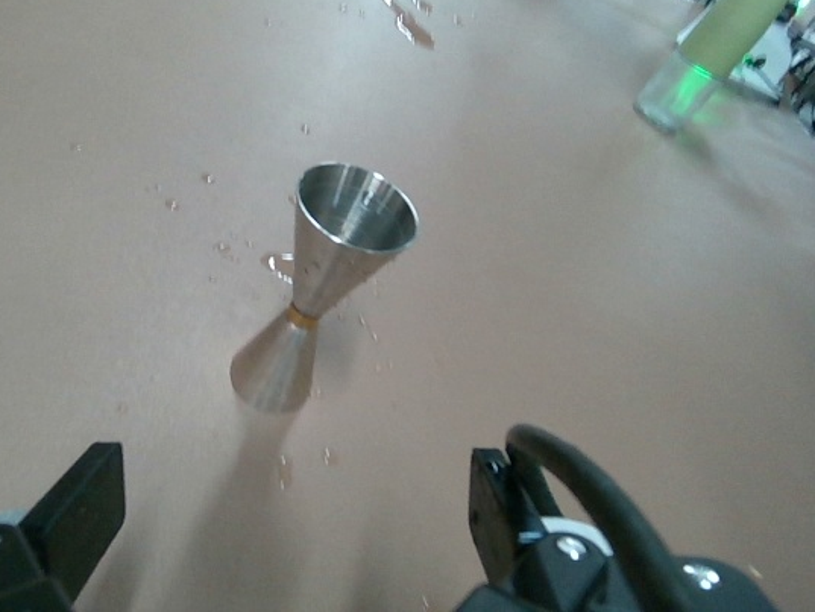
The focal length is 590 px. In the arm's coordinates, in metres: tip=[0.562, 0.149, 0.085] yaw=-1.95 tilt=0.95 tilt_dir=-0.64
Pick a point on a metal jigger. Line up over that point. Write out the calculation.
Metal jigger: pixel (354, 217)
Spot straight below the gripper: (231, 580)
Gap right in the picture ≈ 0.016 m
Gap up in the picture ≈ 0.103 m
Picture right, in the arm's axes = (cos(yaw), sin(yaw)) = (cos(-1.95), sin(-1.95)) = (-0.370, -0.929)
Picture up, in the arm's axes = (-sin(yaw), cos(yaw)) = (0.929, -0.370)
Move = gap right × picture right + gap up × picture up = 0.016 × (-0.370, -0.929) + 0.103 × (0.929, -0.370) = (0.090, -0.053) m
Target = tip + move = (0.562, 0.149) + (0.090, -0.053) = (0.652, 0.096) m
Length of the move = √(0.090² + (-0.053)²) = 0.104 m
Lined up before the move (within 0.02 m)? 0.104 ≥ 0.02, so no
